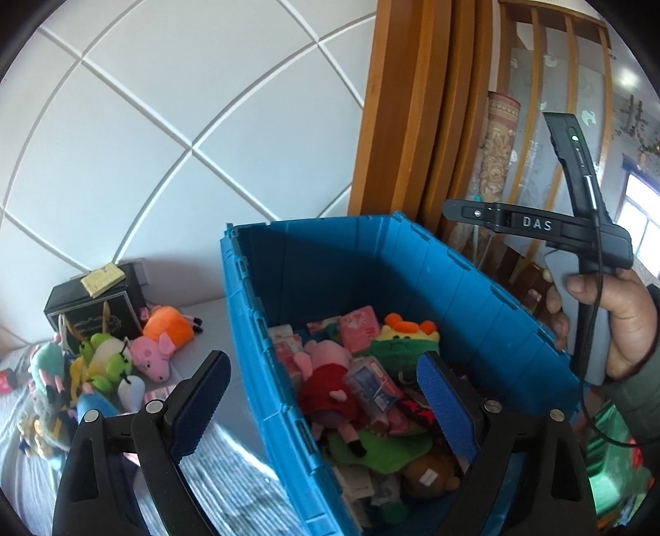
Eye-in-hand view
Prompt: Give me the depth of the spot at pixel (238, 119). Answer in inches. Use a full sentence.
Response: Along the camera's viewing axis, the spot at pixel (238, 119) is 19 inches out.

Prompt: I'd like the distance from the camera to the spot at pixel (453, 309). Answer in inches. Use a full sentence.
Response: The camera sees the spot at pixel (453, 309) at a depth of 18 inches.

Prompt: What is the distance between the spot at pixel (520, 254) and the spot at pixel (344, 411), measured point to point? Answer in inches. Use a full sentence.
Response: The distance of the spot at pixel (520, 254) from the spot at pixel (344, 411) is about 53 inches.

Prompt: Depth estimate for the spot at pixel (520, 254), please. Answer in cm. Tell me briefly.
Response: The depth of the spot at pixel (520, 254) is 110 centimeters.

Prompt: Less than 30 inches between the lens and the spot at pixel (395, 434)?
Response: Yes

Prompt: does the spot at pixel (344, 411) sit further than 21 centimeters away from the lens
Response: Yes

